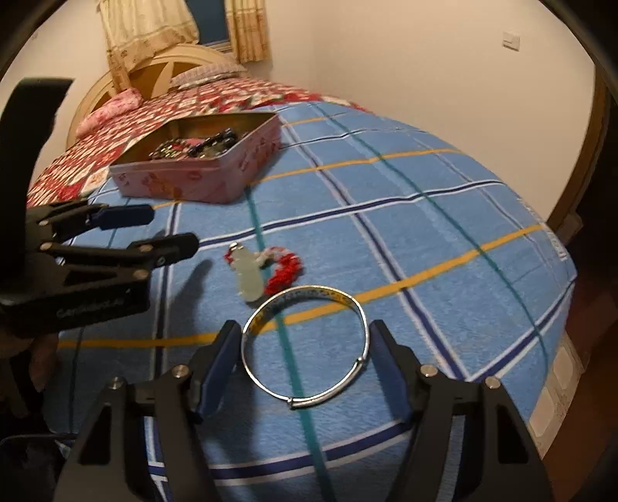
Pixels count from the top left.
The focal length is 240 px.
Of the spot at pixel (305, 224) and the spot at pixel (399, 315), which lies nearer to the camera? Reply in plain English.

Depth-wise, of the spot at pixel (305, 224) and the spot at pixel (399, 315), the nearer is the spot at pixel (399, 315).

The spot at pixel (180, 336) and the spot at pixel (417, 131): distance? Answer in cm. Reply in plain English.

Going straight from the spot at pixel (180, 336) to the spot at pixel (417, 131) covers 39.5 cm.

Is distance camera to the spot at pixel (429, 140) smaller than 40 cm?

yes

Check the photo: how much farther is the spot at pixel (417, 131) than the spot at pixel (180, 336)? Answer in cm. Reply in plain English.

The spot at pixel (417, 131) sits deeper in the scene than the spot at pixel (180, 336), by 17.2 cm.

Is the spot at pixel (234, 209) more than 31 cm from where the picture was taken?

no

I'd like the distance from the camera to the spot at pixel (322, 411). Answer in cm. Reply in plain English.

From the look of it, the spot at pixel (322, 411) is 9.1 cm from the camera.

